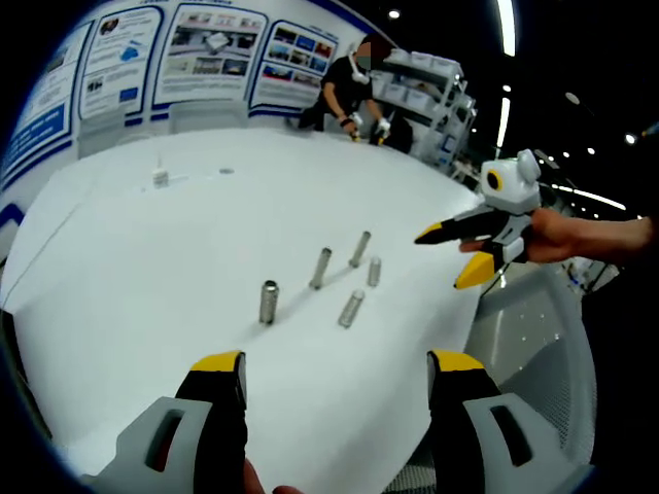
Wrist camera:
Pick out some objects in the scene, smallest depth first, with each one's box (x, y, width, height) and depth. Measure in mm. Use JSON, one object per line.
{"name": "metal cylinder", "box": [259, 280, 20, 44], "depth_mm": 178}
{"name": "metal cylinder", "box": [339, 290, 26, 38], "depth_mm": 245}
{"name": "metal cylinder", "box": [309, 247, 23, 43], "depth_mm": 263}
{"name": "metal cylinder", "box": [349, 232, 22, 37], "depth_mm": 317}
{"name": "metal cylinder", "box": [368, 257, 13, 30], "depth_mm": 326}
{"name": "gray mesh chair", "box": [170, 100, 78, 34], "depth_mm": 710}
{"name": "white storage bin", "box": [406, 89, 27, 23], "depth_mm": 1916}
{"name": "white storage bin", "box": [383, 83, 25, 19], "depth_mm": 2084}
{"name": "white storage bin", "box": [372, 78, 14, 20], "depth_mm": 2115}

